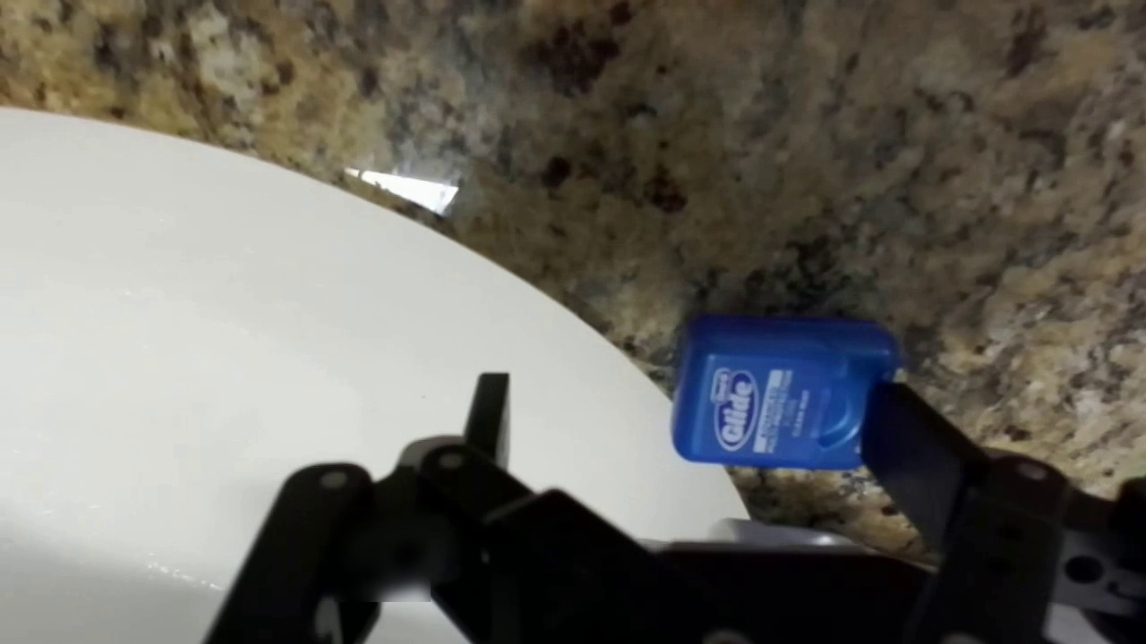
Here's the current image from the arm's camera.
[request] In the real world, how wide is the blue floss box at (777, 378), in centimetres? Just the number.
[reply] 4.6
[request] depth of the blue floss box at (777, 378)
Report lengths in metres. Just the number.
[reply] 0.159
